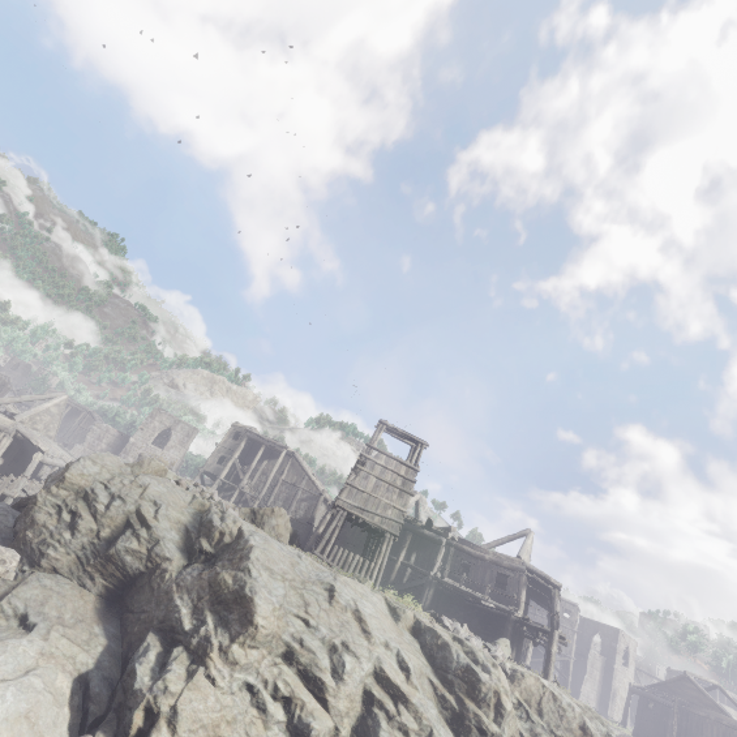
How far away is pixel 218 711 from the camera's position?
9.88m

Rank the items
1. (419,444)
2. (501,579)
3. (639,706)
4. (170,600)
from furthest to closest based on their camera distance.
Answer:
(639,706) > (501,579) > (419,444) > (170,600)

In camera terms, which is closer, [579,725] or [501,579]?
[579,725]

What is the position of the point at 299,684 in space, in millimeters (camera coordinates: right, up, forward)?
(-1905, -8756, 11373)

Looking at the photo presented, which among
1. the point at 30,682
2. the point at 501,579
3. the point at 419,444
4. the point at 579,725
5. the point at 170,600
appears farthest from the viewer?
the point at 501,579

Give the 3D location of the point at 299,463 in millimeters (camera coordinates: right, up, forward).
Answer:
(-7155, -10074, 43005)

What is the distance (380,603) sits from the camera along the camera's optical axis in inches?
614

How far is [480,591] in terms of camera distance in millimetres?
26249

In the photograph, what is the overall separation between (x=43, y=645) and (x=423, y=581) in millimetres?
19862

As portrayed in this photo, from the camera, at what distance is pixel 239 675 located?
1057 centimetres

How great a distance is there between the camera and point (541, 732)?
15.0m

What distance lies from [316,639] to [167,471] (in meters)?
9.55

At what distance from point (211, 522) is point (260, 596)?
3711mm

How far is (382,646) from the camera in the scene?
13.3m

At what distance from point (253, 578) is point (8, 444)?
73.6 ft

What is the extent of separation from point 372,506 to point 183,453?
3835cm

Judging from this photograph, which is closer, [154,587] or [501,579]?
[154,587]

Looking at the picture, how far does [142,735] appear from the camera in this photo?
9175 mm

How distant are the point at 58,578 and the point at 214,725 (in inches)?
279

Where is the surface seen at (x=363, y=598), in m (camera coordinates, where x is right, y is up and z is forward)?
(-0.19, -8.22, 14.71)

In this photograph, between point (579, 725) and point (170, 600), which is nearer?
point (170, 600)

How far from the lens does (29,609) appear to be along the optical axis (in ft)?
37.7

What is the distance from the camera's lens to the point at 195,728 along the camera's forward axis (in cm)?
935
